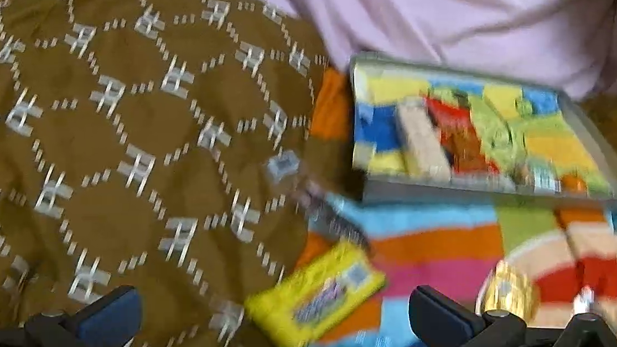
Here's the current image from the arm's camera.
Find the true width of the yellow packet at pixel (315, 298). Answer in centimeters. 5.3
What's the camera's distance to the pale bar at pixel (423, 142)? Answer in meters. 0.403
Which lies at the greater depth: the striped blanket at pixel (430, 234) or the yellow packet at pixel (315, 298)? striped blanket
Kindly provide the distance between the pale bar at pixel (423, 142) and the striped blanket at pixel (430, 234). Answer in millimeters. 97
